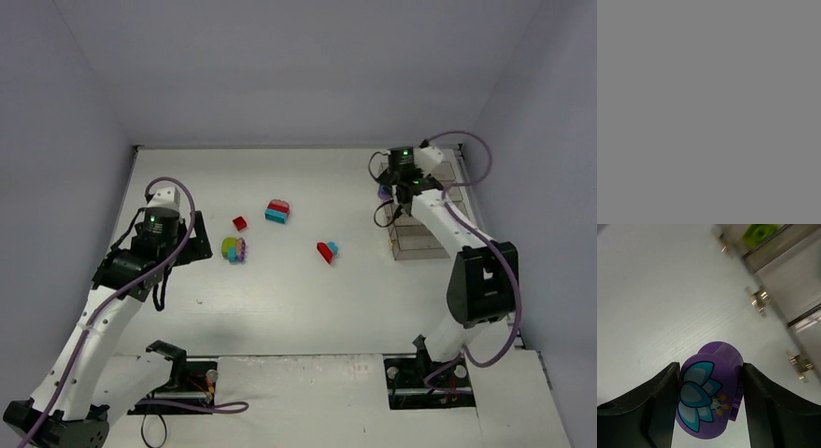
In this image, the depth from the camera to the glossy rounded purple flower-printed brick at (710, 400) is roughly 13 cm.
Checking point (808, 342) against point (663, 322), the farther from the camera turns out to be point (663, 322).
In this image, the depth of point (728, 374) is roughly 12 cm.
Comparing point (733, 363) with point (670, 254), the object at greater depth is point (670, 254).
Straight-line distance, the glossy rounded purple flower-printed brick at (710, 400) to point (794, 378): 15 cm.
